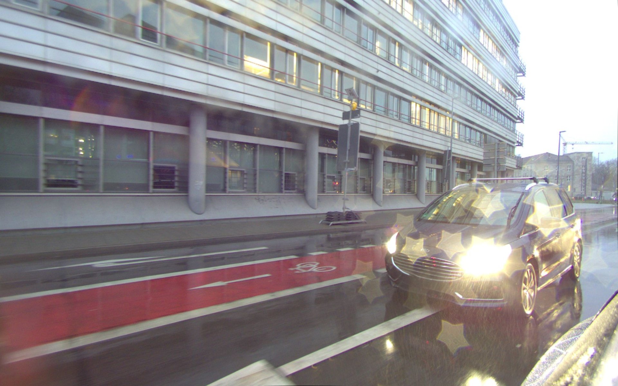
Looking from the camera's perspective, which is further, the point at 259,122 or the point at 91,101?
the point at 259,122

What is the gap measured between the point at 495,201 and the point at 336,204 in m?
10.8

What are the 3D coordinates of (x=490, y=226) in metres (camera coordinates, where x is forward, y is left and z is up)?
(4.32, -2.50, -0.49)

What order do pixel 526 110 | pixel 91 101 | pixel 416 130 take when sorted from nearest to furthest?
pixel 91 101
pixel 416 130
pixel 526 110

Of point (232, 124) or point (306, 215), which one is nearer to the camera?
point (232, 124)

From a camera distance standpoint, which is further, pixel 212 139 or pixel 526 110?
pixel 526 110

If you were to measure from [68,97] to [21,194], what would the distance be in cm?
309

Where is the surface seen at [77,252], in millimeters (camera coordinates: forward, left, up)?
(7332, 5228, -1409)

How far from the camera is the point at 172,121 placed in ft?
39.4

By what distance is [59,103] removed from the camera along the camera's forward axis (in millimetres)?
9847

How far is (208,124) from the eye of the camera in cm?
1294

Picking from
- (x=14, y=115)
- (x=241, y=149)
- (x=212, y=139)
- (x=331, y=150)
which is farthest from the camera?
(x=331, y=150)

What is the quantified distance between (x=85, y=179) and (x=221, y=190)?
4.77 m

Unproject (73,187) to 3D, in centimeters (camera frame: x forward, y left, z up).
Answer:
(1008, 729, 6)

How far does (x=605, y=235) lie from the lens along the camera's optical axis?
1161 cm

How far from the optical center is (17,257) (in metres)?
6.65

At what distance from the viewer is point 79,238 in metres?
8.50

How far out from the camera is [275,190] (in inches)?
604

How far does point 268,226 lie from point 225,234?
2258mm

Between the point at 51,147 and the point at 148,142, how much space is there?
9.20 ft

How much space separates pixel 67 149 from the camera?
10094mm

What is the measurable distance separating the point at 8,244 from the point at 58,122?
429cm

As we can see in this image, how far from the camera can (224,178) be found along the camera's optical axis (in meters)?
13.5
